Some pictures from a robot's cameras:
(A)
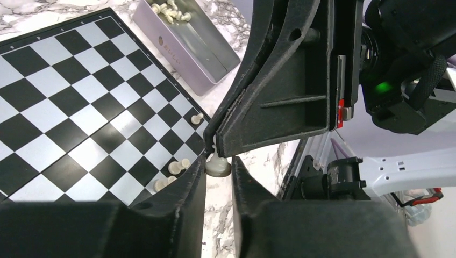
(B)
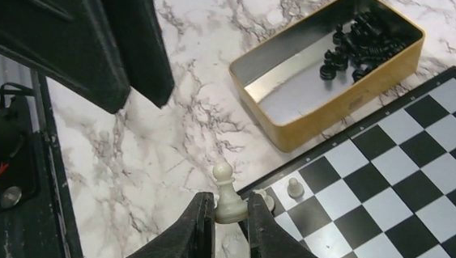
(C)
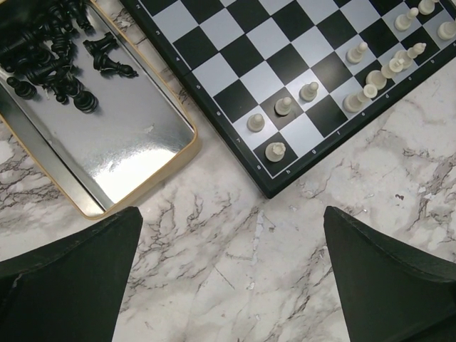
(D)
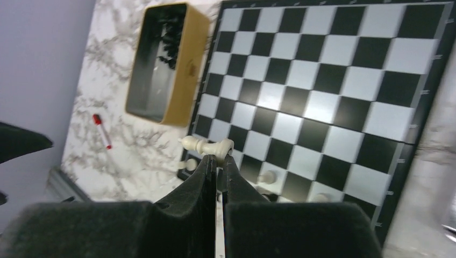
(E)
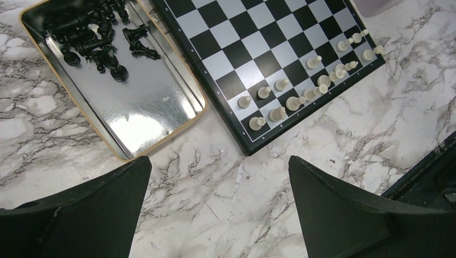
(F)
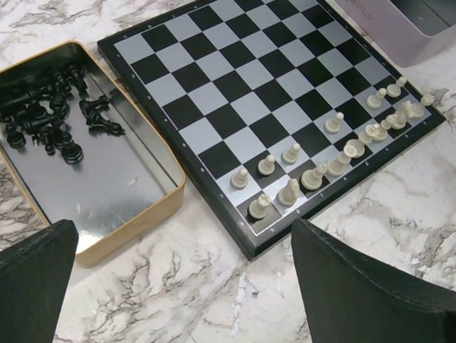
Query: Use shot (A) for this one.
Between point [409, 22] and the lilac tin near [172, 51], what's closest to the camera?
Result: The closer one is point [409, 22].
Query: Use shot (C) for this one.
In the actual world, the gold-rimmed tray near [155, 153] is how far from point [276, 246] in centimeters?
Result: Just about 14.8 centimeters.
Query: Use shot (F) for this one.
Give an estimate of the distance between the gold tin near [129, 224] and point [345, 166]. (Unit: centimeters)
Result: About 22.3 centimeters.
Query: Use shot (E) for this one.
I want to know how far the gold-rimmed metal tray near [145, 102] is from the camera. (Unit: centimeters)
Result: I'd say 29.9 centimeters.
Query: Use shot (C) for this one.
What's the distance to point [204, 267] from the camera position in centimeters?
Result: About 29.7 centimeters from the camera.
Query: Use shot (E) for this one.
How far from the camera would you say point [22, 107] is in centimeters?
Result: Point [22, 107] sits about 27.0 centimeters away.
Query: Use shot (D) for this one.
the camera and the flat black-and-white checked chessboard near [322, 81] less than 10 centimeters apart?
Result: No
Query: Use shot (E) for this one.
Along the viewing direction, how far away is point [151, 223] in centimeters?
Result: The camera is 29.0 centimeters from point [151, 223].
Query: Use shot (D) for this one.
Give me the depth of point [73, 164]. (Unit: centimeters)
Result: The camera is 62.7 centimeters from point [73, 164].
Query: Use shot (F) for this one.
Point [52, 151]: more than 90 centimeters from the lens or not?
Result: No
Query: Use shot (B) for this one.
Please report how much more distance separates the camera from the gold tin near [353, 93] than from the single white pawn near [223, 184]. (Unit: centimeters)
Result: About 21.7 centimeters.
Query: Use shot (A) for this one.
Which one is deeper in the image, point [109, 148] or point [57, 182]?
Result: Point [109, 148] is more distant.
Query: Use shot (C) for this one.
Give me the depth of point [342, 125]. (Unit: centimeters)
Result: It's roughly 29.4 centimeters from the lens.
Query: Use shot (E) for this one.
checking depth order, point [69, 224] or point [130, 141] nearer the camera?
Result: Point [69, 224] is closer to the camera.
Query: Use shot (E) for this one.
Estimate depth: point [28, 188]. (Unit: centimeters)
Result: Close to 26.4 centimeters.
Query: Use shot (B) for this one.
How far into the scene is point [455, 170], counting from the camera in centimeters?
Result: Maybe 30.8 centimeters.
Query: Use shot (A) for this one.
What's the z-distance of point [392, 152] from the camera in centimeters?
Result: I'd say 73.0 centimeters.
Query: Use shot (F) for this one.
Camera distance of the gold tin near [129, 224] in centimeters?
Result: Close to 29.5 centimeters.
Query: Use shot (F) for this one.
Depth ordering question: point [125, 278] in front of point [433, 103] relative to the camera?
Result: Yes
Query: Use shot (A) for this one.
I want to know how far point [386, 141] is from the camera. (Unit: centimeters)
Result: It's roughly 71.8 centimeters from the lens.
